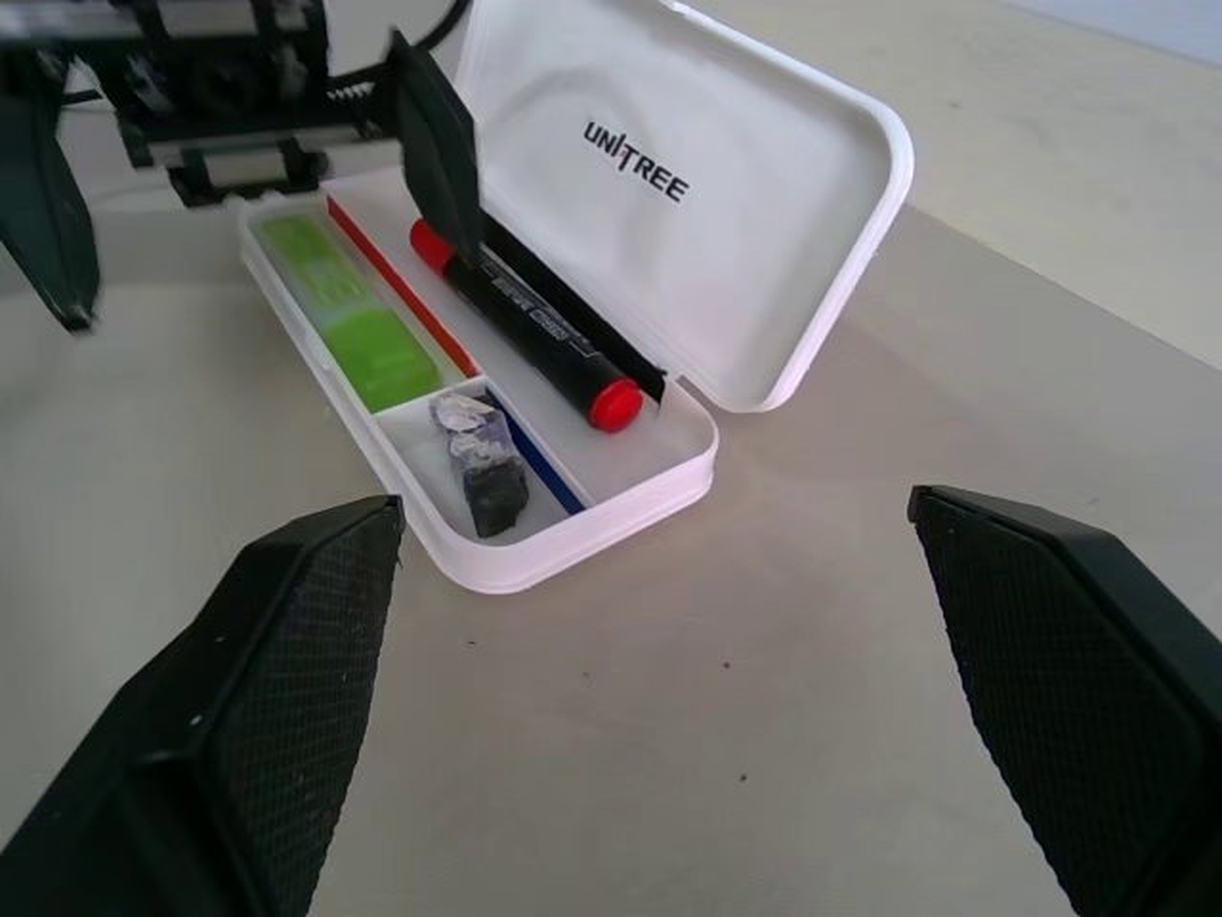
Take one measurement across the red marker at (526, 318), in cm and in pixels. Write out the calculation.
Real size ≈ 1.7 cm
Edges: (507, 339), (543, 302)
Size in pixels = sqrt((543 - 507)^2 + (339 - 302)^2) = 52 px
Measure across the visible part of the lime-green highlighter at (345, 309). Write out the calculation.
Real size ≈ 2.4 cm
Edges: (315, 330), (374, 291)
Size in pixels = sqrt((374 - 315)^2 + (330 - 291)^2) = 71 px
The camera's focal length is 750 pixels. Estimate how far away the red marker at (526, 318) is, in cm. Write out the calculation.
Depth = focal length * real size / size in pixels = 750 * 1.7 / 52 = 24.5 cm
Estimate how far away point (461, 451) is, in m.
0.207
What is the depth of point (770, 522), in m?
0.216
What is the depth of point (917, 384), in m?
0.265
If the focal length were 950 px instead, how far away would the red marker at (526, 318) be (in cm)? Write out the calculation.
Depth = focal length * real size / size in pixels = 950 * 1.7 / 52 = 31.1 cm
